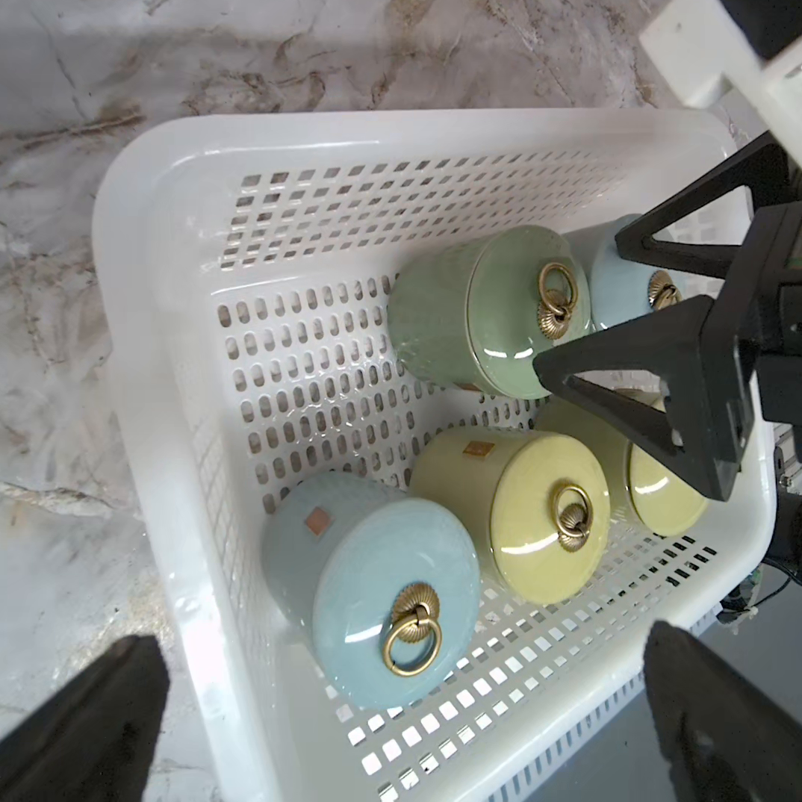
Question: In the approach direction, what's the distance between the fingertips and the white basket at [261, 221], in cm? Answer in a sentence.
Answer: The remaining forward travel before the fingers are even with the white basket at [261, 221] is 14 cm.

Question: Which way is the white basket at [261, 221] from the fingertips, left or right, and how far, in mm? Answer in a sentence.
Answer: The lateral shift required before the jaws line up with the white basket at [261, 221] is 56 mm left.

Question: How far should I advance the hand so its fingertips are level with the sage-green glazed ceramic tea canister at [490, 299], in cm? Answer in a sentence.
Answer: In the pointing direction, the distance still to close between the jaws and the sage-green glazed ceramic tea canister at [490, 299] is 15 cm.

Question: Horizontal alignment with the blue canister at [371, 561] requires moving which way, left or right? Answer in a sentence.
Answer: For alignment with the blue canister at [371, 561], the direction of travel is left.

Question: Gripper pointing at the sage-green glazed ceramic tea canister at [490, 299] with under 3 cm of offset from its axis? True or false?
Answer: false

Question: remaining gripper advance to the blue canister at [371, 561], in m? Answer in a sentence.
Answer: The forward offset of the blue canister at [371, 561] from the gripper's fingertips along the gripper's axis is 0.08 m.

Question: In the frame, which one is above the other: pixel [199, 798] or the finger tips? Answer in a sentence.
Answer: In the frame, the finger tips are above pixel [199, 798].

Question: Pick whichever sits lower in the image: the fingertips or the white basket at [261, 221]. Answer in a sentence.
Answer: The fingertips are lower in the image.

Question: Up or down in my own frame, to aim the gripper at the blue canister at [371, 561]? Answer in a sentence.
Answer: In gripper coordinates, pointing straight at the blue canister at [371, 561] requires the gripper to move down.

